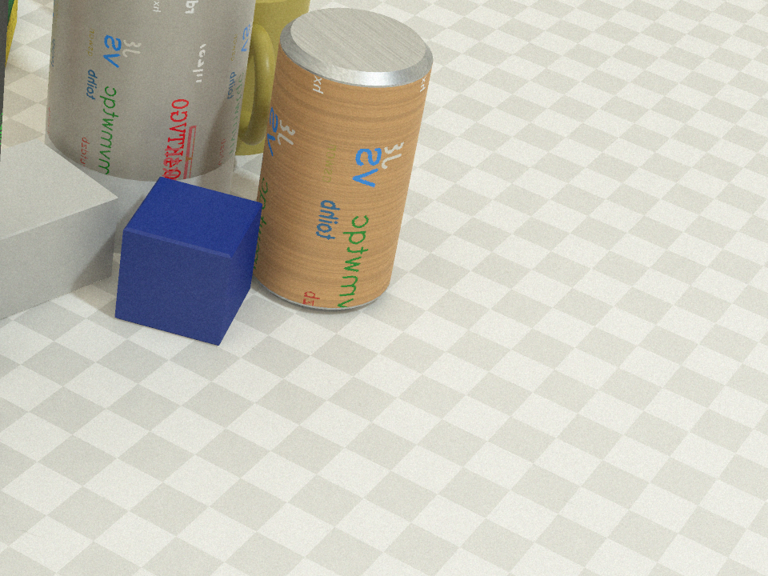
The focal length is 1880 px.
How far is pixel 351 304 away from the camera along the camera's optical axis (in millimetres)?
839

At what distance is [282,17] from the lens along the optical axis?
2.973 feet

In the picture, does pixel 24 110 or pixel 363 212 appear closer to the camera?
pixel 363 212

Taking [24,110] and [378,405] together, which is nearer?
[378,405]

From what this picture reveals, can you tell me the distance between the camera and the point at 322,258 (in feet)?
2.693

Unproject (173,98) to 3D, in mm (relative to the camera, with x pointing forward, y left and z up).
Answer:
(811, 91, 82)

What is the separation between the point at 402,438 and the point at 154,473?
0.351ft

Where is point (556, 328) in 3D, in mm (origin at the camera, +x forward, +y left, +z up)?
(860, -79, -19)

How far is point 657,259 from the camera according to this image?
0.924 meters

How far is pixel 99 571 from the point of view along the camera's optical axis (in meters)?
0.683

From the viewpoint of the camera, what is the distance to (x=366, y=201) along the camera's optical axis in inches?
31.80

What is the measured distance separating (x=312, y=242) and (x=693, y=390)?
18.3 cm

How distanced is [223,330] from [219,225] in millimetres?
45

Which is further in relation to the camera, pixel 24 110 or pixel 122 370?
pixel 24 110

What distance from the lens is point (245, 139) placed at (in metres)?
0.909

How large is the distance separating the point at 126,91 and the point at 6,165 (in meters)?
0.063

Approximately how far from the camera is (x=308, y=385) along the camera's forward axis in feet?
2.609

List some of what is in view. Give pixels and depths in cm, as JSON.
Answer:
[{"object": "cube", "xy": [187, 260], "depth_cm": 78.7}]
